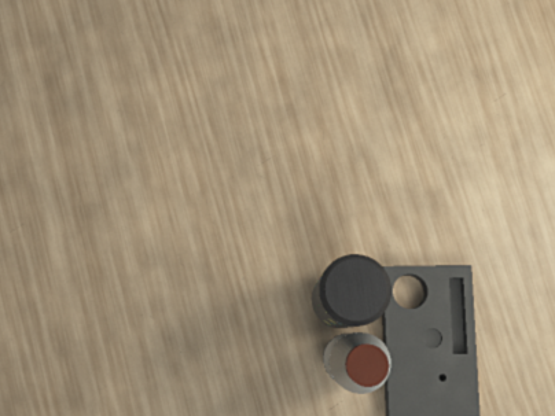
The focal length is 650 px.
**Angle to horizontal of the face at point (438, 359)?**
Approximately 0 degrees

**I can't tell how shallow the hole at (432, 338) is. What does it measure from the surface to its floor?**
Approximately 4 mm

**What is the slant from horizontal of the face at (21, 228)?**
Approximately 0 degrees

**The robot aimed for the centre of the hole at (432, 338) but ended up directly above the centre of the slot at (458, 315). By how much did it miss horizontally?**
Approximately 32 mm

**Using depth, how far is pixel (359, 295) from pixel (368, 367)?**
Approximately 51 mm

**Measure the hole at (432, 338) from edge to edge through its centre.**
Approximately 18 mm

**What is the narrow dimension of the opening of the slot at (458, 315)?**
Approximately 13 mm

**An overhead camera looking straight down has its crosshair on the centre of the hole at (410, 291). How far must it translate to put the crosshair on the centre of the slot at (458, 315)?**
Approximately 48 mm

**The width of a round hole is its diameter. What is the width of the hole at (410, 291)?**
Approximately 32 mm

